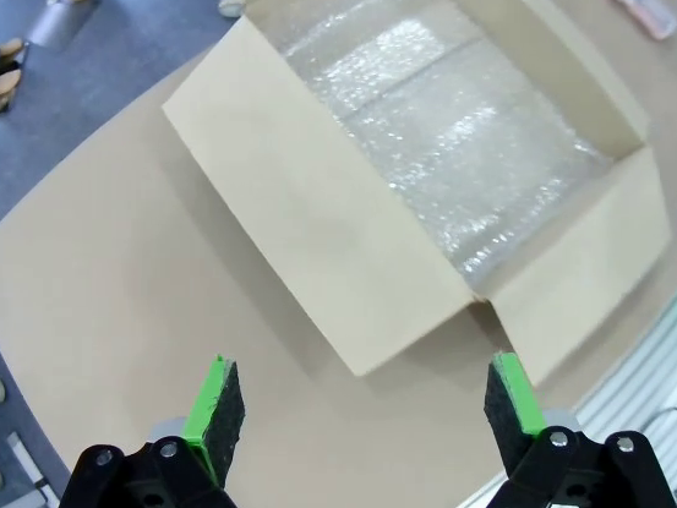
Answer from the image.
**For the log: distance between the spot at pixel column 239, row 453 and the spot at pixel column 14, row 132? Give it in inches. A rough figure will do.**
roughly 69 inches

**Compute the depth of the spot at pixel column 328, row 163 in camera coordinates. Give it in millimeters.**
roughly 371 millimeters

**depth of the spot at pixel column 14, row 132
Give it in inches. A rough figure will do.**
roughly 57 inches

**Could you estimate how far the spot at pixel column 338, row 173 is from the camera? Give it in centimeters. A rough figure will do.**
roughly 37 centimeters

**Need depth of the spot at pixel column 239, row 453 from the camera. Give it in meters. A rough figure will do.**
roughly 0.42 meters

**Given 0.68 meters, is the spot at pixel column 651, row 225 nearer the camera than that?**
yes

